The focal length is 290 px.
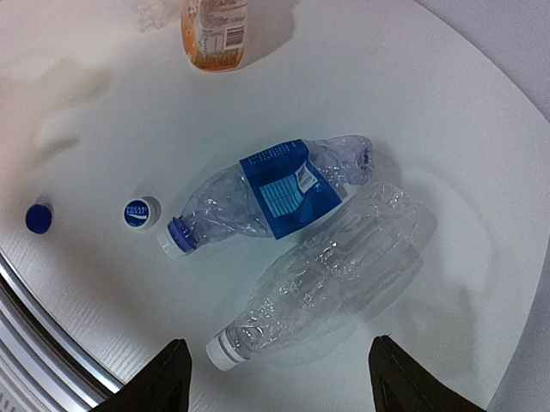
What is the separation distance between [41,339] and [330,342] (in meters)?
0.30

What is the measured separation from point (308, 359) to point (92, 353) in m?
0.21

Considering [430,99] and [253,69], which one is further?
[430,99]

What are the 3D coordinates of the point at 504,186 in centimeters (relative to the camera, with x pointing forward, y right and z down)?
(32.3, 31.7, -2.5)

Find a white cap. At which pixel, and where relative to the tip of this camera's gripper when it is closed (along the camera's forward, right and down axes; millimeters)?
(221, 352), offset (121, -46, 67)

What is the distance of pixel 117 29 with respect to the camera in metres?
0.31

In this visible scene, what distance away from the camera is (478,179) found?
0.32 meters

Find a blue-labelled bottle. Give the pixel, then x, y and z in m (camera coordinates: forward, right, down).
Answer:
(275,193), at (0.252, -0.001, -0.010)

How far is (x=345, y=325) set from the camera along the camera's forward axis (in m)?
0.26

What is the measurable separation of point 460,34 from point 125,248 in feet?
1.98

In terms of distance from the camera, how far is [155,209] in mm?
262

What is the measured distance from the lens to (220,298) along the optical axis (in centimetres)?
25.1

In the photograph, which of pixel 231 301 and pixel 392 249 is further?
pixel 392 249

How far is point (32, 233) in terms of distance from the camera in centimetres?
23.7

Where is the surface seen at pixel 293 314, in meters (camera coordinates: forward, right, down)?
(0.243, 0.015, 0.096)

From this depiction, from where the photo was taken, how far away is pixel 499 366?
26.1cm

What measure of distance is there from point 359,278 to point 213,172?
0.17 metres

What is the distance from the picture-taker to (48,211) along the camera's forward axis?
24.2cm

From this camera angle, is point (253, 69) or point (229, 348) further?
point (253, 69)

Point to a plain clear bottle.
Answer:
(326, 275)
